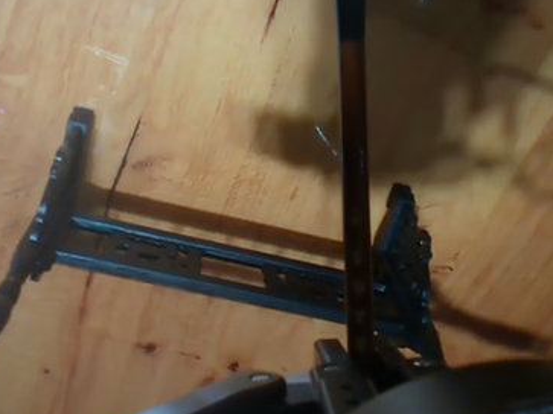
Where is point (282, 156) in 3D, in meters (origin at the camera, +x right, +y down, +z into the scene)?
(0.004, -0.038, 0.509)

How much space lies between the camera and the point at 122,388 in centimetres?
58.0

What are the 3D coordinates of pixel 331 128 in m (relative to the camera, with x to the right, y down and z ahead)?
(0.040, -0.057, 0.503)

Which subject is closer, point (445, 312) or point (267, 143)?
point (267, 143)

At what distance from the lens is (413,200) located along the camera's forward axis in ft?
1.682

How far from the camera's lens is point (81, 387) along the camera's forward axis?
1.890 feet

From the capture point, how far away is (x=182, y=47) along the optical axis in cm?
47.0

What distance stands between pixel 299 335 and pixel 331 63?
22.7 cm

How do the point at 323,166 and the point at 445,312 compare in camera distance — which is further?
the point at 445,312

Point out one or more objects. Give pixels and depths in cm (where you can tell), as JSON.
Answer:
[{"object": "brush", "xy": [352, 148]}, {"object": "pen rack", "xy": [195, 262], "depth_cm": 42.9}]

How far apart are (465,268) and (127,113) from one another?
0.291 meters

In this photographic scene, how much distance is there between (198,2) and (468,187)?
244 millimetres

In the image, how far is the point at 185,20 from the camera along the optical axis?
0.463m

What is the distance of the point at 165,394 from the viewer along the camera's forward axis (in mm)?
587

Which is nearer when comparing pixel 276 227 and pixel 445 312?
pixel 276 227

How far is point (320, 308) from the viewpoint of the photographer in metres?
0.423

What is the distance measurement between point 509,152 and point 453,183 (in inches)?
1.80

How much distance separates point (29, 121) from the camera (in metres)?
0.481
